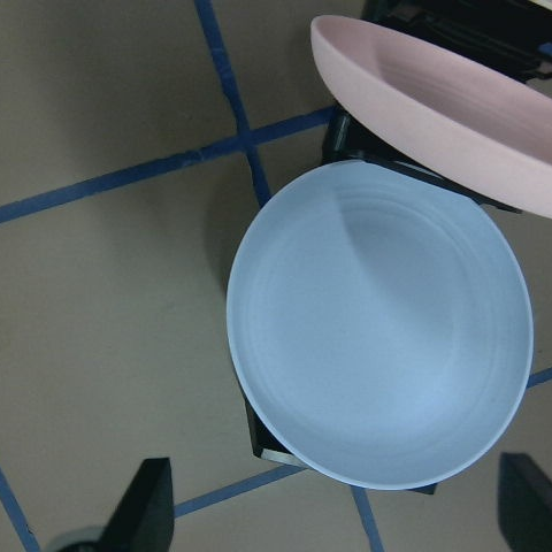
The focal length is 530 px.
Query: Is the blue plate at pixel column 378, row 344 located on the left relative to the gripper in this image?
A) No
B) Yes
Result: A
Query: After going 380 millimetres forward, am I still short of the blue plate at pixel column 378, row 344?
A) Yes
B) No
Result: B
